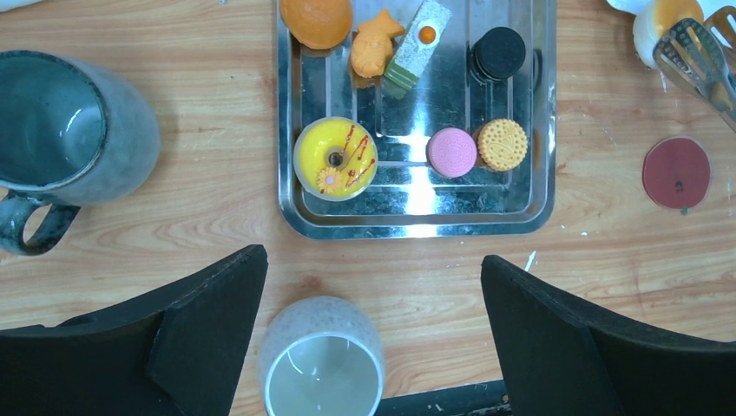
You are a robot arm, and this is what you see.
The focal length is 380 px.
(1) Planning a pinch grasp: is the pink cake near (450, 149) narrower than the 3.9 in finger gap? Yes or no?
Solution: yes
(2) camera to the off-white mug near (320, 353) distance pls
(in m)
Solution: approx. 0.328 m
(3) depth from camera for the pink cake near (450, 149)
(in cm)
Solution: approx. 34.0 cm
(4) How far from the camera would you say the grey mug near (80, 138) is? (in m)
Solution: approx. 0.287 m
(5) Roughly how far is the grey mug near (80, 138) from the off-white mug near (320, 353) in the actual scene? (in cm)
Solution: approx. 26.0 cm
